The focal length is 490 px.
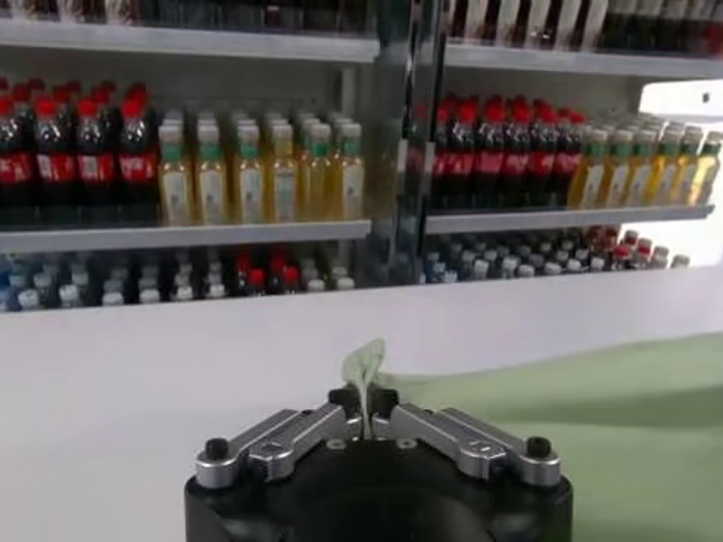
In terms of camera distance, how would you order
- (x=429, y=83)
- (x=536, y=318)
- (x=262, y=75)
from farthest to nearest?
1. (x=262, y=75)
2. (x=429, y=83)
3. (x=536, y=318)

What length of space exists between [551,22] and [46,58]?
1122mm

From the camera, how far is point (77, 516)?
281mm

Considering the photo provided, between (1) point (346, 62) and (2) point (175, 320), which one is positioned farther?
(1) point (346, 62)

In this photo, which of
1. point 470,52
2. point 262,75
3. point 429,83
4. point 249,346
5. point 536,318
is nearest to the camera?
point 249,346

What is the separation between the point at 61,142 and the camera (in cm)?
83.7

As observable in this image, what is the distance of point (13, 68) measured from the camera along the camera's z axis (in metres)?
1.030

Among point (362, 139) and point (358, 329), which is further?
point (362, 139)

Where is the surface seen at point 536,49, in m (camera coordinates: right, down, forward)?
(0.383, -0.487, 1.096)

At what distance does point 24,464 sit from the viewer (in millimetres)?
311

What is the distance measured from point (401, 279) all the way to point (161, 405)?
0.726 meters

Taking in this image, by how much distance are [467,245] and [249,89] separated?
705mm

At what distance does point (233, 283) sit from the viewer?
1.094 metres

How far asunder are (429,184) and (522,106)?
369 mm

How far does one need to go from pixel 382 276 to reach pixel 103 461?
31.00 inches

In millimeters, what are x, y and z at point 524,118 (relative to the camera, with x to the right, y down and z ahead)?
(371, -347, 1136)

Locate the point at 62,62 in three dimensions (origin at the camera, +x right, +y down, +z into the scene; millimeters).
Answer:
(-671, -467, 1049)

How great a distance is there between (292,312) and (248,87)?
0.863 meters

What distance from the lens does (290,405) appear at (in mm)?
393

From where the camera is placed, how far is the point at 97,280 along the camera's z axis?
1028mm

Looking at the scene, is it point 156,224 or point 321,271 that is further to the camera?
point 321,271

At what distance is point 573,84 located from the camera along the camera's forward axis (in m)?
1.505

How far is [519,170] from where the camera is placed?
115.5 centimetres
